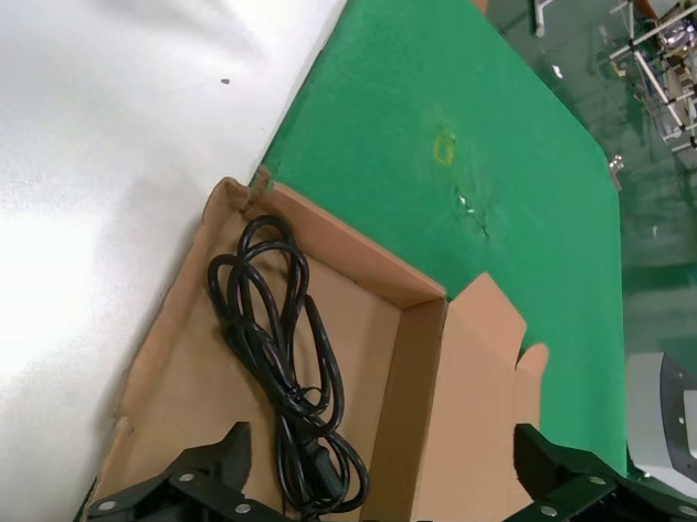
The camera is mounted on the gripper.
[request] Point to the box floor. Don't guess: give "can't see it" if it isn't shown.
[reply] column 185, row 382
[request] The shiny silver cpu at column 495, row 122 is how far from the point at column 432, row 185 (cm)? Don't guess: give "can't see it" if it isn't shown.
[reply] can't see it
